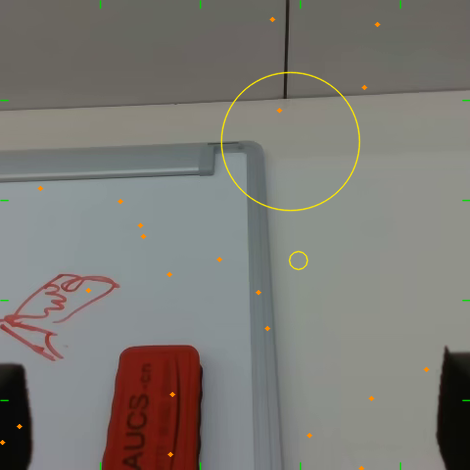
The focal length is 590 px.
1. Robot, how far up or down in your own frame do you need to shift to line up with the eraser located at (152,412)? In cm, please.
Down 17.5cm
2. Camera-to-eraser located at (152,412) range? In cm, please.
38.1cm
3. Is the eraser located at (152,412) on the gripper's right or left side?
Left
